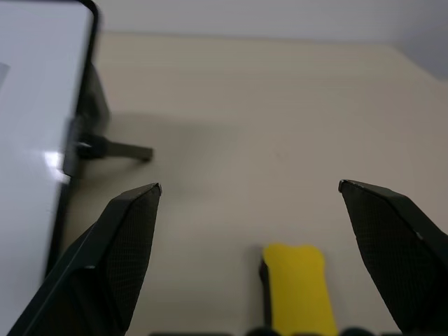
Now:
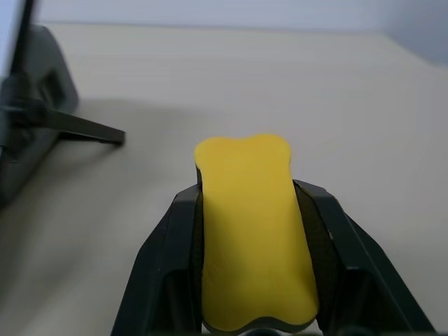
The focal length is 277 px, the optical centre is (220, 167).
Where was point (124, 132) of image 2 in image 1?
[152, 149]
